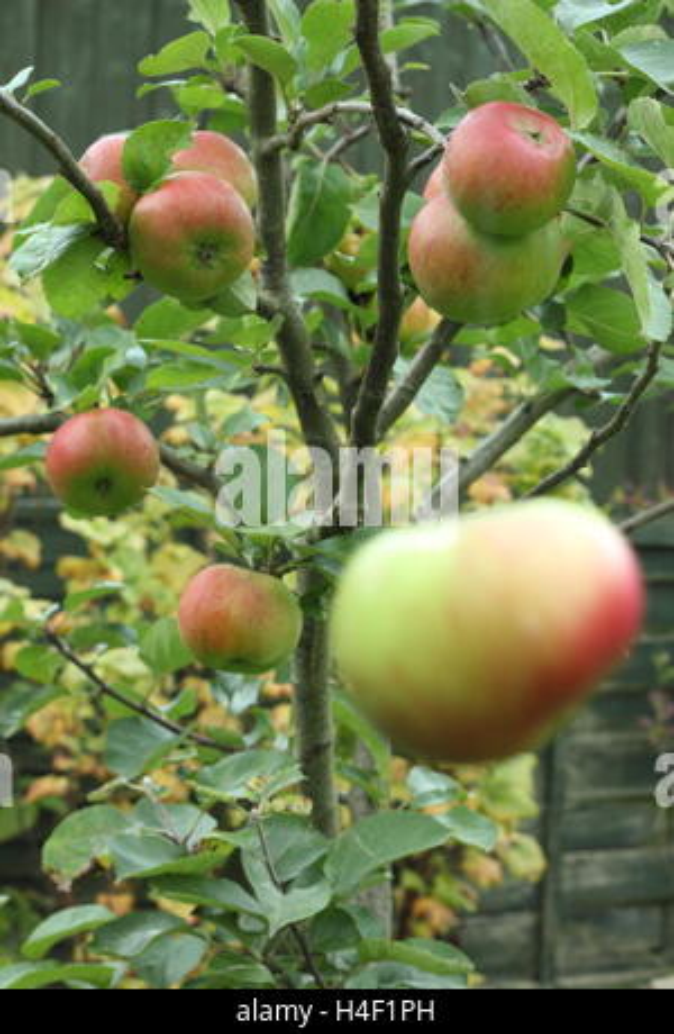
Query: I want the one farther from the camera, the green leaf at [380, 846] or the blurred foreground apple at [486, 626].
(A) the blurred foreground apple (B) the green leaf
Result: B
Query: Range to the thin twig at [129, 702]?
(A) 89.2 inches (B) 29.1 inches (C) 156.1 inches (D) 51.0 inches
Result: D
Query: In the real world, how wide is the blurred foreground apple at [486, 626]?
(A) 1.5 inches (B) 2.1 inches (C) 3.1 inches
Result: C
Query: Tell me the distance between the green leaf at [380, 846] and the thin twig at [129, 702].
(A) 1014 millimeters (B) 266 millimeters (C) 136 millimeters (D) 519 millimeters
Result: B
